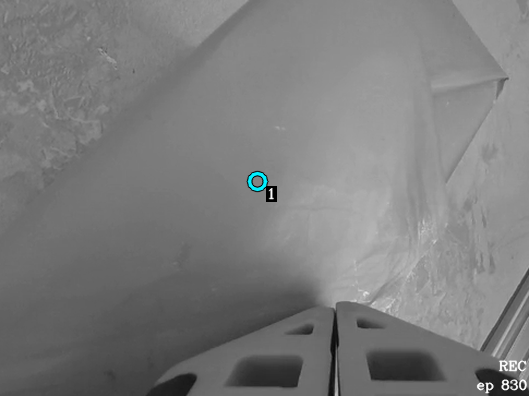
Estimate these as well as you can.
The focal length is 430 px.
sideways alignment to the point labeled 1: Left: 1.5 centimeters
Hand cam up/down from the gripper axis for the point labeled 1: Up
